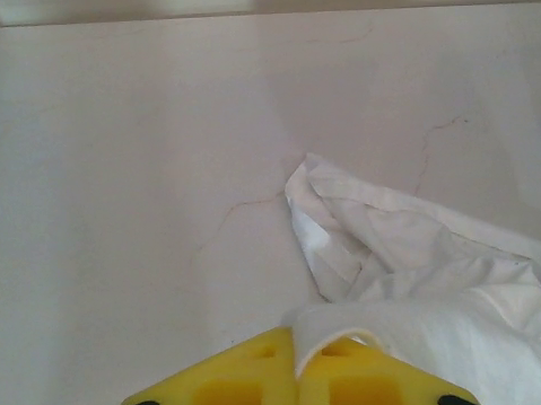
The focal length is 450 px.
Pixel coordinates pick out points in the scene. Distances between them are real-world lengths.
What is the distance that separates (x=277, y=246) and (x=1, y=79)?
1.110 feet

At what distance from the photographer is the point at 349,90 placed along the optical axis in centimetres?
51.2

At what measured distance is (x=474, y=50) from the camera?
58.4cm

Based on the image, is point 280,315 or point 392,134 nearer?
point 280,315

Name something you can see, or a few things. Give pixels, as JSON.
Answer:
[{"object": "cloth", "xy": [329, 326]}]

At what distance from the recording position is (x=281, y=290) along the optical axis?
14.50 inches

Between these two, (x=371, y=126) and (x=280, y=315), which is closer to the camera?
(x=280, y=315)

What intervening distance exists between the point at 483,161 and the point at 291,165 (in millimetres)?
213

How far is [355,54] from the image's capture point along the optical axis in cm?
55.0

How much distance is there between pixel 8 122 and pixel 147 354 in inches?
10.67

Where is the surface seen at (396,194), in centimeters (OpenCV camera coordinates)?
(12.1, -0.8, 41.9)

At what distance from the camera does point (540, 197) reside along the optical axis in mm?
450

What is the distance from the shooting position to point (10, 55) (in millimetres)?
488

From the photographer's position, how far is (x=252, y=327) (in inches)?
13.75

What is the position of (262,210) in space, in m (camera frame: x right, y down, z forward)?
(-0.007, 0.007, 0.409)

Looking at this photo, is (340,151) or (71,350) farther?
(340,151)

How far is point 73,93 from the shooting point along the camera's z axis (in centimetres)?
46.7

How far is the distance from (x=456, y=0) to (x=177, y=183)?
0.54 metres
